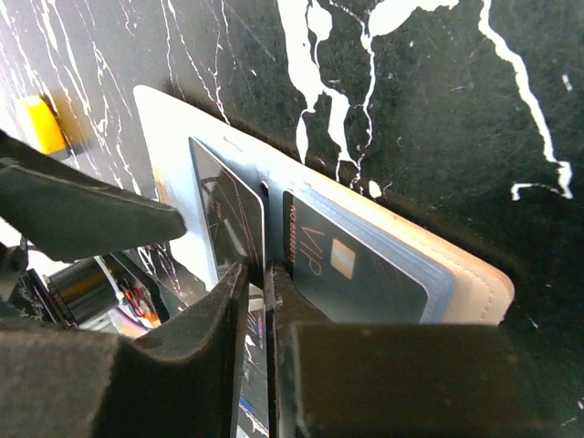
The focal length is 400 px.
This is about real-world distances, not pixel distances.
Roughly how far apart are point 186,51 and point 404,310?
0.11 meters

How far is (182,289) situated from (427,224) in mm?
217

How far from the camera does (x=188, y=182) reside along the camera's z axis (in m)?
0.17

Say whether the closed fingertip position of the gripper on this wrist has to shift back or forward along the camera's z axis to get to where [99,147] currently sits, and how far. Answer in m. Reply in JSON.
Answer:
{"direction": "forward", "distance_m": 0.125}

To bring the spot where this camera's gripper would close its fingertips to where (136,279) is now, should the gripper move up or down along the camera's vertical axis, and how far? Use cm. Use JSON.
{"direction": "down", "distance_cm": 3.8}

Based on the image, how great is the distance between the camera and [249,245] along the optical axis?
14.8cm

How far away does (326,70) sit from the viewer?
0.10 m

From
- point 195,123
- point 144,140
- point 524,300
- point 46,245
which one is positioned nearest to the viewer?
point 524,300

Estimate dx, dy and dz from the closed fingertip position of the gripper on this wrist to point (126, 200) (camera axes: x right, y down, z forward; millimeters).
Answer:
(-57, -27, 17)

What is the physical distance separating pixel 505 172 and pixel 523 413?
0.06 meters

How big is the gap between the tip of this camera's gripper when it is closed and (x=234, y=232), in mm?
17

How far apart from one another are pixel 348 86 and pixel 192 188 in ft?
0.31

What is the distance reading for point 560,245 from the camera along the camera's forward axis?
7.7 cm

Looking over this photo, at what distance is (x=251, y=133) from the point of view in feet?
0.44

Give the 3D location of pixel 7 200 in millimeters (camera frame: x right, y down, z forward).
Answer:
(-119, -8, 160)

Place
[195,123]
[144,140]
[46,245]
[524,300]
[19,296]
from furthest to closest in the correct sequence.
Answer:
[19,296] > [144,140] > [46,245] > [195,123] > [524,300]

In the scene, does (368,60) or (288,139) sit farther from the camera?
(288,139)

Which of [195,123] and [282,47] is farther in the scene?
[195,123]

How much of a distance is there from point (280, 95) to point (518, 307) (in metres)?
0.08

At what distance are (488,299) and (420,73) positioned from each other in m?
0.05

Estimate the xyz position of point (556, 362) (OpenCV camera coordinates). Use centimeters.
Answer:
(5.9, 3.2, 8.9)

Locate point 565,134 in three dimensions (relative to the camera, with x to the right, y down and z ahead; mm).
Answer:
(46, -14, 68)

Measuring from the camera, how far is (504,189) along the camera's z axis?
0.08 m

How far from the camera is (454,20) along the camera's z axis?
0.07 m

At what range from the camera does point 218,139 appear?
0.14 meters

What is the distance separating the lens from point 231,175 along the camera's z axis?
13.9cm

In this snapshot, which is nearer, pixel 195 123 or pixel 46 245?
pixel 195 123
